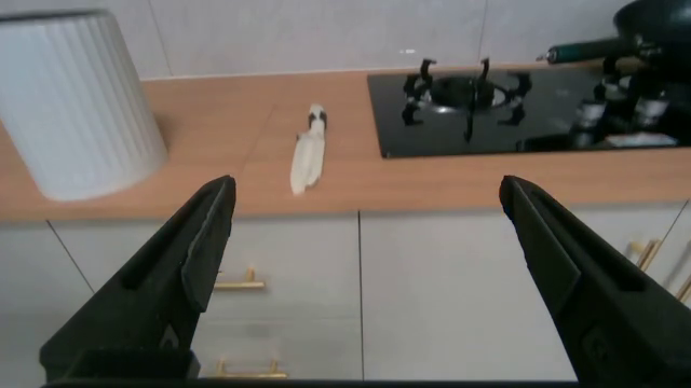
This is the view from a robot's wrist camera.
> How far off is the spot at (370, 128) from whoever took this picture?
52.9 centimetres from the camera.
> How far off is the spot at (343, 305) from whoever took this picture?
58.0 centimetres from the camera.
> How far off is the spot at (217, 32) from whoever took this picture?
85.1 centimetres from the camera.
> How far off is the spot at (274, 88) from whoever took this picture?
69.4 centimetres from the camera.
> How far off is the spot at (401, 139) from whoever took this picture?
49.4 centimetres from the camera.
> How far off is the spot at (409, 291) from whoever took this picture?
56.3 centimetres from the camera.
